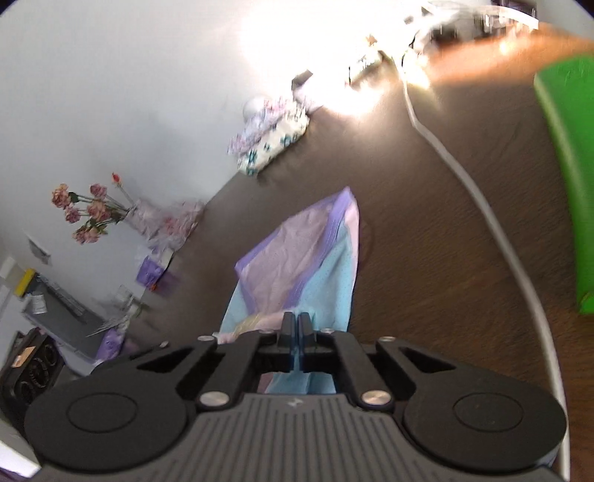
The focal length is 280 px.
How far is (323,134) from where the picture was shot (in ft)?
1.40

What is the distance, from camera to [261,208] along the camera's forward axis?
42.7cm

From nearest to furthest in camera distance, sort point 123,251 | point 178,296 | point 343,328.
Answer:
point 343,328 < point 178,296 < point 123,251

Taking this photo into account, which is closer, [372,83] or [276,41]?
[372,83]

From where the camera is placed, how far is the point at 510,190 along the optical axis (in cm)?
12.3

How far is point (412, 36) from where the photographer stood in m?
0.40

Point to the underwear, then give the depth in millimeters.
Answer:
(297, 252), 260 millimeters

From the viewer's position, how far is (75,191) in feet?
3.42

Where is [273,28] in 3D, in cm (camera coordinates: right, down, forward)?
(-6.0, -55.9, 52.2)

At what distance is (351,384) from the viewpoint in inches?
2.44

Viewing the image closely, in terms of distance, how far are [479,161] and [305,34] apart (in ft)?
2.02

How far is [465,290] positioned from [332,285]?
9.6 cm

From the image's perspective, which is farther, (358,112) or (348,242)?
(358,112)

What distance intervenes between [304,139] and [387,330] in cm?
43.8

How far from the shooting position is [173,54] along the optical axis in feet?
1.91

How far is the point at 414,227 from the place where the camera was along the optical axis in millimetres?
169

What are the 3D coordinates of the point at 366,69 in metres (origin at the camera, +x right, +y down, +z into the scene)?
(0.149, -0.399, 0.497)

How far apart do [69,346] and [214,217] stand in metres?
3.12
